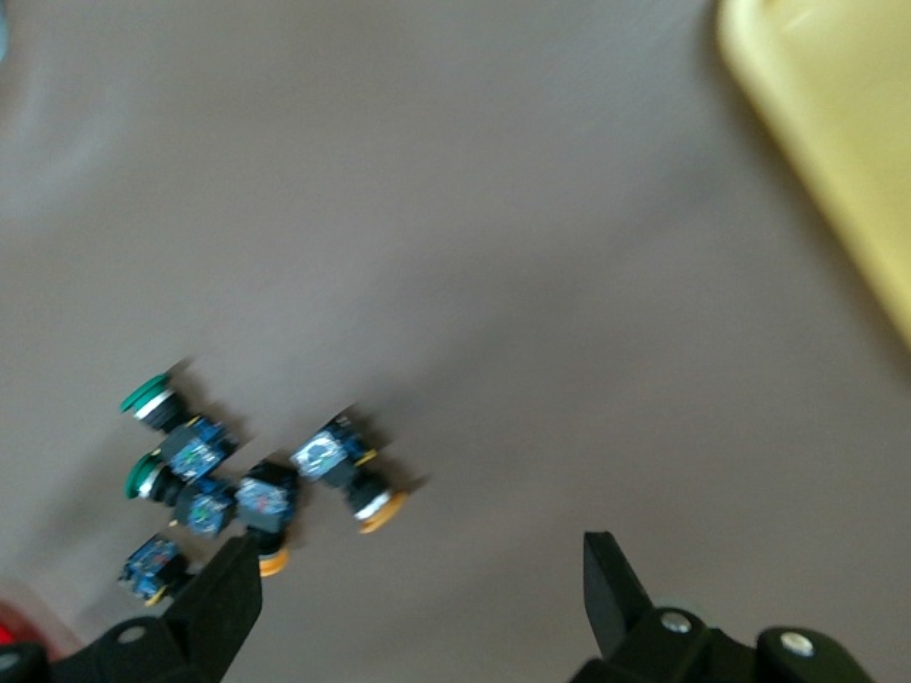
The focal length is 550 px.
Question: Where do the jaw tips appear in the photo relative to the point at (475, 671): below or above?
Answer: above

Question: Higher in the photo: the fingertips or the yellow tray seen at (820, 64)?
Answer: the yellow tray seen at (820, 64)

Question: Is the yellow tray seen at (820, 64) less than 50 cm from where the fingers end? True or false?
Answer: true

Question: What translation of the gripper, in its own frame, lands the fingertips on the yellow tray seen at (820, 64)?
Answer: 19.3 cm right, then 18.6 cm up, then 13.0 cm forward

